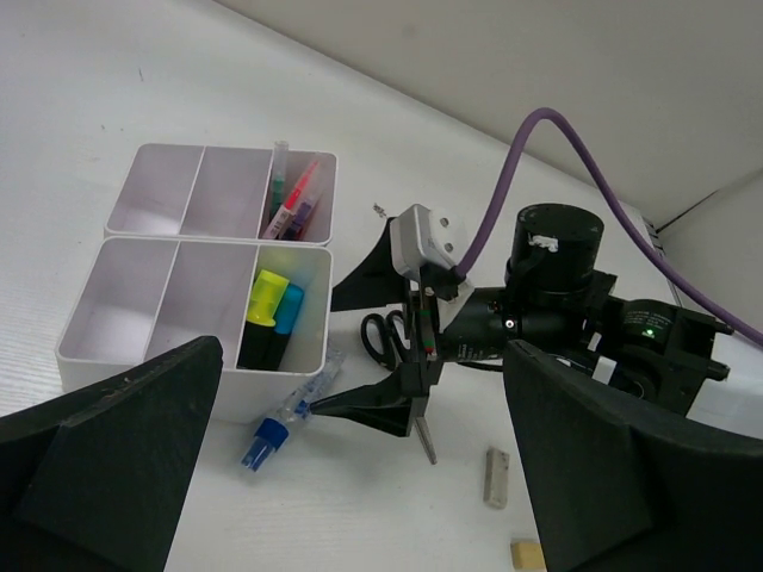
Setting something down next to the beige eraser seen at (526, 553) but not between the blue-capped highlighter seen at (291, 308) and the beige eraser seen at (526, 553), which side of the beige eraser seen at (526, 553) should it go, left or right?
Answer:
right
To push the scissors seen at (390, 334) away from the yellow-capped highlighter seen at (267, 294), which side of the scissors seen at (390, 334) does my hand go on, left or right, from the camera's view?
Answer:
left
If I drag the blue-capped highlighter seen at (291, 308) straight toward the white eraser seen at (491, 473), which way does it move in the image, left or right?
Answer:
right
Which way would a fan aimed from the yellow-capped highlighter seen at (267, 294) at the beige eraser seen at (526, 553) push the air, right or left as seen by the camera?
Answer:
right
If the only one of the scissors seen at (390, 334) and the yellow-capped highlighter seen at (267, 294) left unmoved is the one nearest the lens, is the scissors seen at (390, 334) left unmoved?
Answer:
no
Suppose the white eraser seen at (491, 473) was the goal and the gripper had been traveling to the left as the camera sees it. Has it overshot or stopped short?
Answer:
overshot
